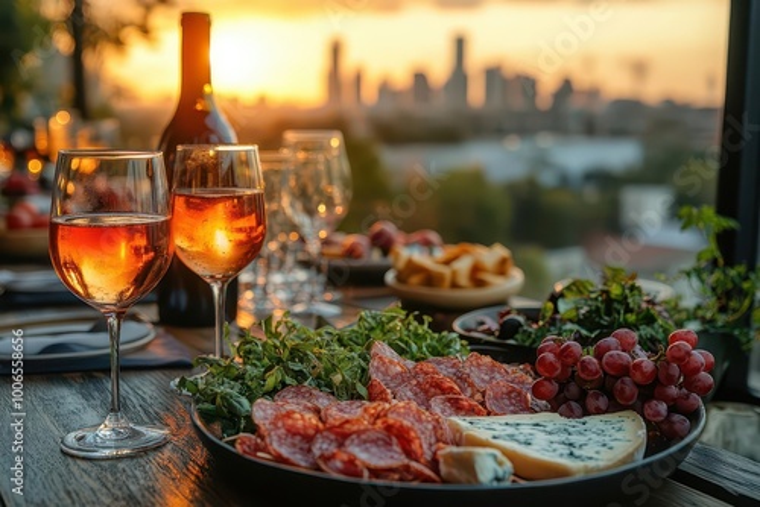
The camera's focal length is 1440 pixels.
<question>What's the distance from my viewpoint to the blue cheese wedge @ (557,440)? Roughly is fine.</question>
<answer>about 93 centimetres</answer>
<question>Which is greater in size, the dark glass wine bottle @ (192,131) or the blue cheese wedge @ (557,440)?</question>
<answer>the dark glass wine bottle</answer>
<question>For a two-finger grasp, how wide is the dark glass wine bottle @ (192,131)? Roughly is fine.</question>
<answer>about 7 centimetres</answer>
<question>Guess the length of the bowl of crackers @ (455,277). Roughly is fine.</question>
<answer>about 14 centimetres</answer>
